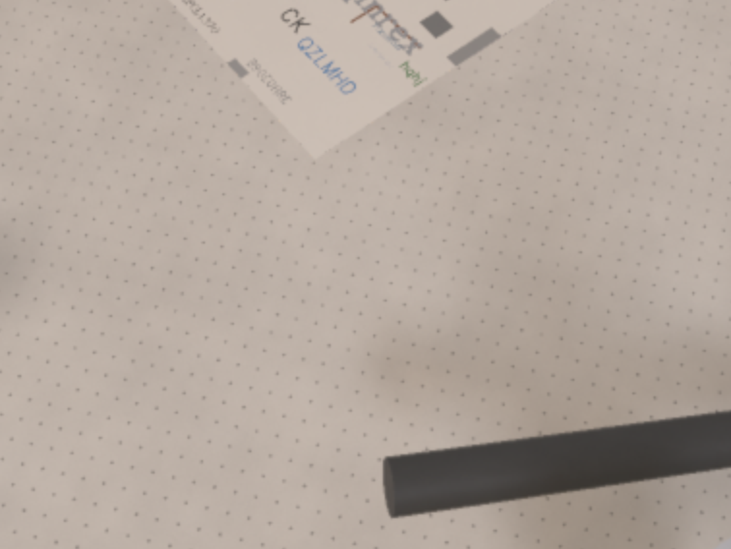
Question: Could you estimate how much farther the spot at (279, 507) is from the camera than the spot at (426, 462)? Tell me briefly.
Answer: Estimated 7.3 centimeters.

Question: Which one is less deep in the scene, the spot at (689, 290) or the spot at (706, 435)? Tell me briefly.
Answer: The spot at (706, 435) is closer to the camera.

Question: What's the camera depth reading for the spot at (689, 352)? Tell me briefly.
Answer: Around 54.5 centimeters.

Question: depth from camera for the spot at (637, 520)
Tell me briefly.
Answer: The spot at (637, 520) sits about 51.3 centimeters away.

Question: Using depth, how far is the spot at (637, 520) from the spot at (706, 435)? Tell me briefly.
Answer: Roughly 6.0 centimeters in a straight line.

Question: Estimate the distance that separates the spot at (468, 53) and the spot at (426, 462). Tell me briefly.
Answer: Just about 25.3 centimeters.

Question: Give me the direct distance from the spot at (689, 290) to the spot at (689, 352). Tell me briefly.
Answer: Just about 3.1 centimeters.

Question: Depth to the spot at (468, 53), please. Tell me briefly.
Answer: 63.1 centimeters or so.

